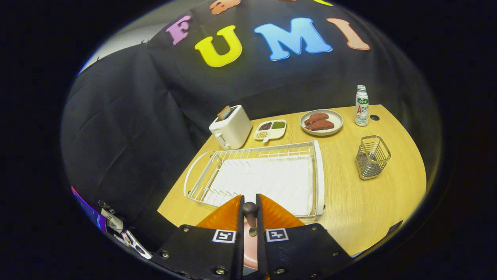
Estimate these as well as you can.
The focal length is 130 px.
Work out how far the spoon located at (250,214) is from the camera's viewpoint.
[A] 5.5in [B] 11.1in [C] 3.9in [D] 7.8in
C
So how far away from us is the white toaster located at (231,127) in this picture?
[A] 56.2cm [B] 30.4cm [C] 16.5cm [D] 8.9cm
A
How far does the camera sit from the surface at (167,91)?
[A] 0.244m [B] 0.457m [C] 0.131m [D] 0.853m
D
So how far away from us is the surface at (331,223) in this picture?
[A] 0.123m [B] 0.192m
B
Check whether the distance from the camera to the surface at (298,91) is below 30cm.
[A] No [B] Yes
A
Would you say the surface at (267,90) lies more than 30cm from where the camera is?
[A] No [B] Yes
B
